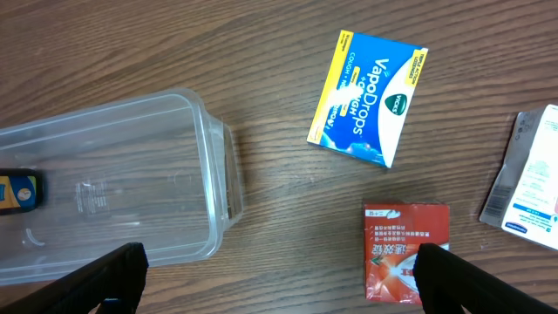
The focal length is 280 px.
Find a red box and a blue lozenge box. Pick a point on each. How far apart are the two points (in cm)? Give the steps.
Red box: pixel (402, 225), depth ≈ 24.9 cm
Blue lozenge box: pixel (377, 64), depth ≈ 26.0 cm
Gap across the image ≈ 14.7 cm
Depth gap = 26.0 - 24.9 = 1.1 cm
Distance = √(gap across the image² + depth gap²) = √(14.7² + 1.1²) = 14.7 cm
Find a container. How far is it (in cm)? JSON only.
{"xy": [134, 157], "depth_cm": 33.5}
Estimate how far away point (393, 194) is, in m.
0.28
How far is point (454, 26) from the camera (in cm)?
27.6
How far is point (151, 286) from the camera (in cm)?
32.5
